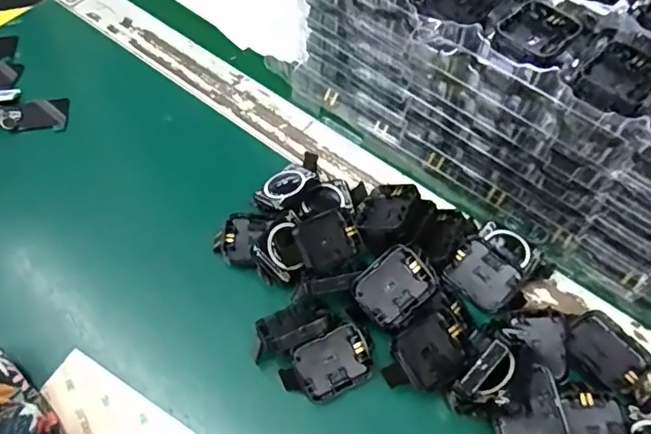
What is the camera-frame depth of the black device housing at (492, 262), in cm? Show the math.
Opposite edges: (518, 234), (469, 300)
Real size parallel to the image plane ~ 4.9 cm
Size in pixels = sqrt((518 - 469)**2 + (300 - 234)**2) = 82 px
Focal length ~ 540 px
Distance = focal length * real size / size in pixels = 540 * 4.9 / 82 = 32.3 cm
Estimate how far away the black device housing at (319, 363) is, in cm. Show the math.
Opposite edges: (285, 389), (370, 346)
Real size parallel to the image plane ~ 5.2 cm
Size in pixels = sqrt((370 - 285)**2 + (389 - 346)**2) = 95 px
Distance = focal length * real size / size in pixels = 540 * 5.2 / 95 = 29.6 cm
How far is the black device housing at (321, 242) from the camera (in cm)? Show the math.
Opposite edges: (300, 253), (356, 229)
Real size parallel to the image plane ~ 3.7 cm
Size in pixels = sqrt((356 - 300)**2 + (253 - 229)**2) = 61 px
Distance = focal length * real size / size in pixels = 540 * 3.7 / 61 = 32.8 cm
